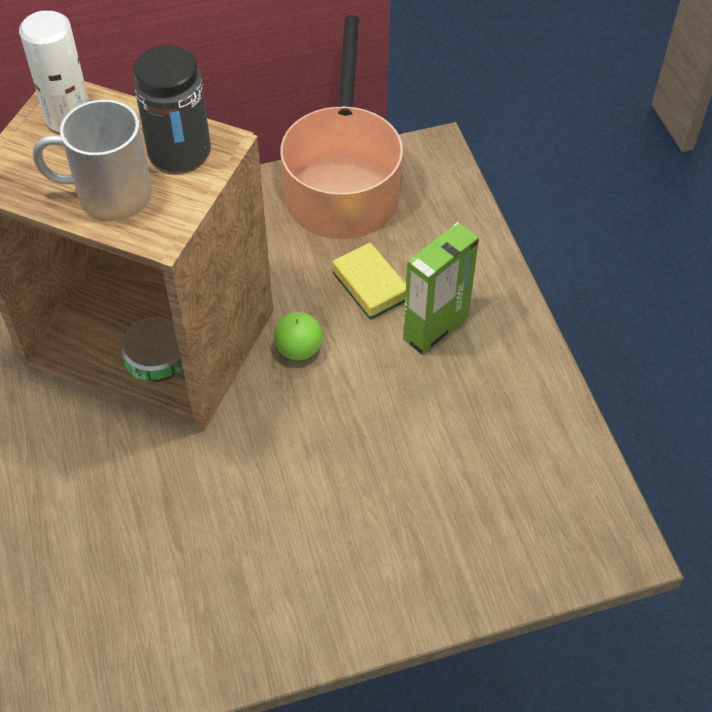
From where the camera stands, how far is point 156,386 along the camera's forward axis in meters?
1.51

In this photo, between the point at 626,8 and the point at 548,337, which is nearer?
the point at 548,337

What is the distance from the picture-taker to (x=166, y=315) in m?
1.57

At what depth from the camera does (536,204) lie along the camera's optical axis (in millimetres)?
2815

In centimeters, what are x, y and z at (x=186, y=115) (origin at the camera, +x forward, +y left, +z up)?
(122.9, 17.7, 25.0)

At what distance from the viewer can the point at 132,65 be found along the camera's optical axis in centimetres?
198.9

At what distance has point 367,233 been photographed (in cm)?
167.2

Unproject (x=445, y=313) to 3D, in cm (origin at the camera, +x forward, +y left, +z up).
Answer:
(152.5, -11.6, 5.5)

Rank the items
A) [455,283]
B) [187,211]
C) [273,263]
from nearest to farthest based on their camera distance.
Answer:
[187,211]
[455,283]
[273,263]

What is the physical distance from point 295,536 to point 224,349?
246 millimetres

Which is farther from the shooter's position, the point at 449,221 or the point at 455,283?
the point at 449,221

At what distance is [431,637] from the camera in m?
1.33

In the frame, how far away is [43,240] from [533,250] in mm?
1498

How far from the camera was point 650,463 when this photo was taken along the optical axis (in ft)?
7.90

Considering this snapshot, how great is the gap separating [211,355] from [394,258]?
349 millimetres

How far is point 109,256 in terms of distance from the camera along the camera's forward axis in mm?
1633

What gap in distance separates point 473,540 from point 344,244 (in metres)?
0.48
